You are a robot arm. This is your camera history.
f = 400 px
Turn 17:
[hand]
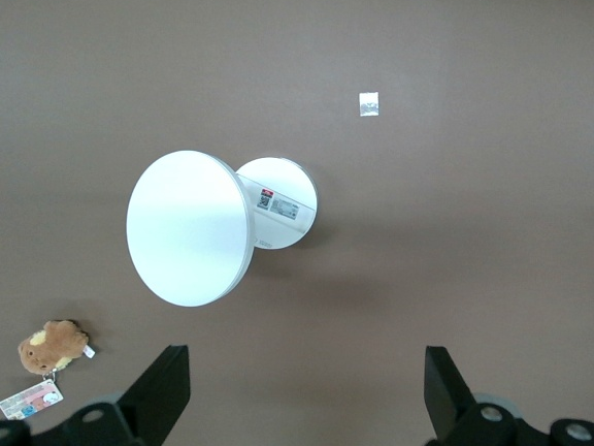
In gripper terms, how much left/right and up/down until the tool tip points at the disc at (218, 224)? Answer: Centering the claw on the disc at (218, 224) means moving it 0.073 m left and 0.036 m up.
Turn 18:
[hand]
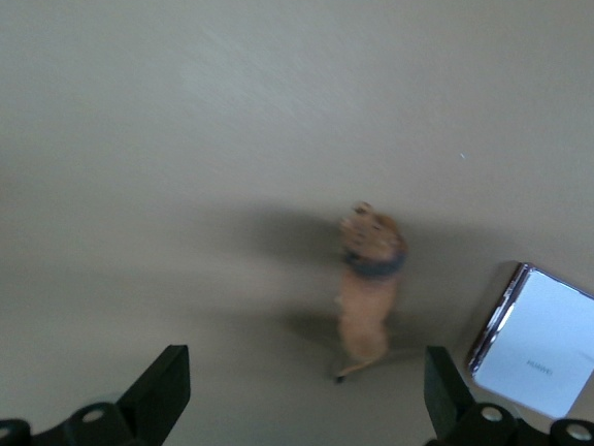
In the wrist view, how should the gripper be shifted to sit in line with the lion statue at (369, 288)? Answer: Relative to where the gripper currently aims, the lion statue at (369, 288) lies 0.029 m right and 0.015 m up.
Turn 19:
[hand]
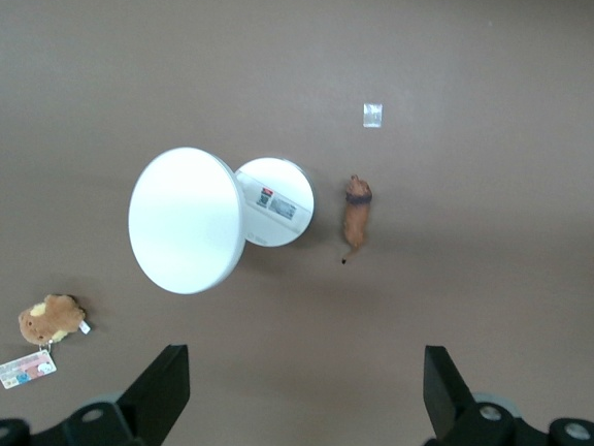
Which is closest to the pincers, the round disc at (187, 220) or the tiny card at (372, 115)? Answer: Checking the round disc at (187, 220) against the tiny card at (372, 115), the one nearer my gripper is the round disc.
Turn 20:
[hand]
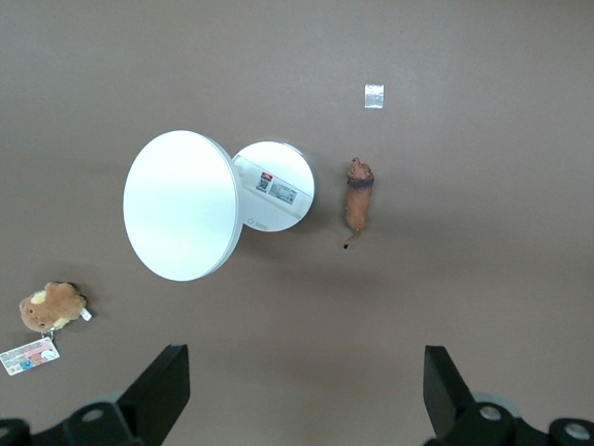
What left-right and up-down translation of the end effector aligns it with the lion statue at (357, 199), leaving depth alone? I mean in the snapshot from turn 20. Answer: To center the lion statue at (357, 199) on the tool axis, the gripper moves 0.039 m right and 0.038 m up.
